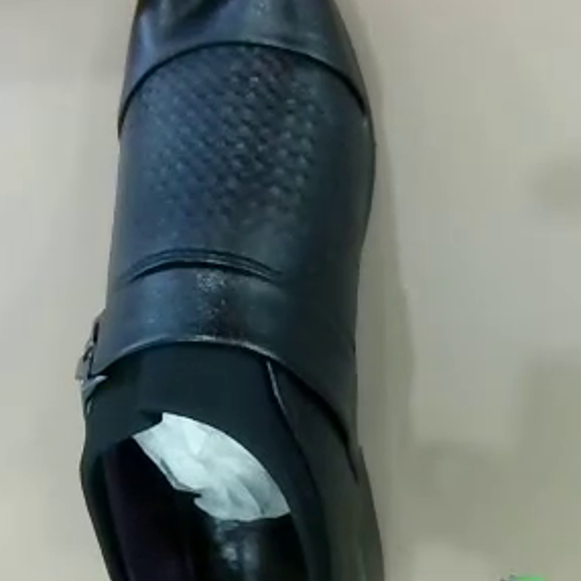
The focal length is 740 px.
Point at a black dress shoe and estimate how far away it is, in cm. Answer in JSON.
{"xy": [224, 328], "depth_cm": 17.8}
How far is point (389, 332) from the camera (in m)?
0.248
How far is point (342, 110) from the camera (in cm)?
20.6
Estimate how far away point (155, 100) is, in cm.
21.1
